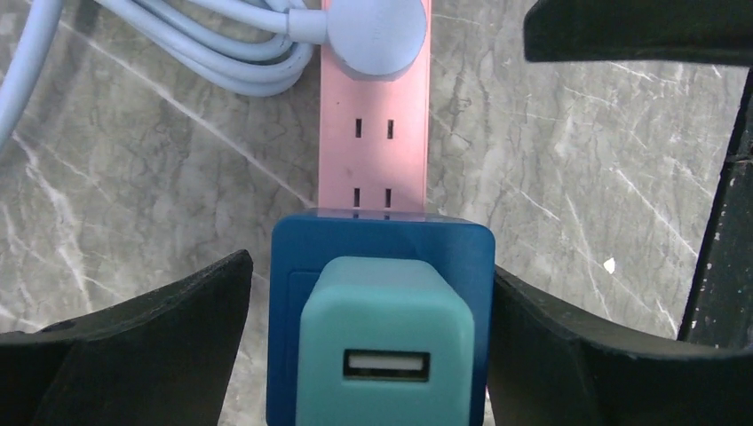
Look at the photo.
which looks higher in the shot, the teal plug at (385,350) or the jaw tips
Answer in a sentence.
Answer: In the shot, the jaw tips appear higher than the teal plug at (385,350).
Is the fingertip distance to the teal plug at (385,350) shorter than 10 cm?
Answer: yes
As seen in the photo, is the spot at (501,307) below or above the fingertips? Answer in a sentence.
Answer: The spot at (501,307) appears below the fingertips in the photo.
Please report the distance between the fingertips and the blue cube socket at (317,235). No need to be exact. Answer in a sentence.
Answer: The separation between the fingertips and the blue cube socket at (317,235) measures 5 cm.
